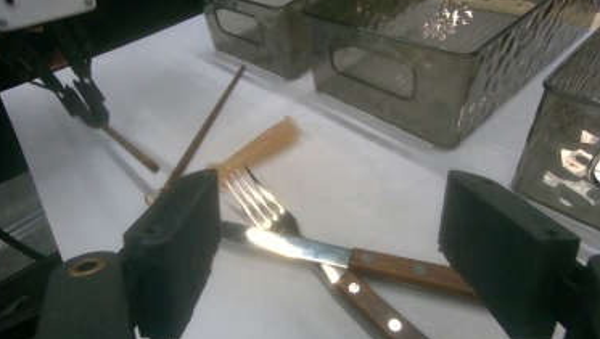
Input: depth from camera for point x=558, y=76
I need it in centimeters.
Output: About 18.5 centimetres
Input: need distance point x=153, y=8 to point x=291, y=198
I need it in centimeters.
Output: About 105.8 centimetres
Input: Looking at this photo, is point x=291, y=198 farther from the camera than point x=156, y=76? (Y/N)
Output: N
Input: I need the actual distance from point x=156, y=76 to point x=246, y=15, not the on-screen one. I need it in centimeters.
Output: About 14.2 centimetres
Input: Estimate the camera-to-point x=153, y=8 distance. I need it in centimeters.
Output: About 106.0 centimetres
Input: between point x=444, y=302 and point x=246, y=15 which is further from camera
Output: Point x=246, y=15
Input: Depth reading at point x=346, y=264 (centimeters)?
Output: About 19.5 centimetres
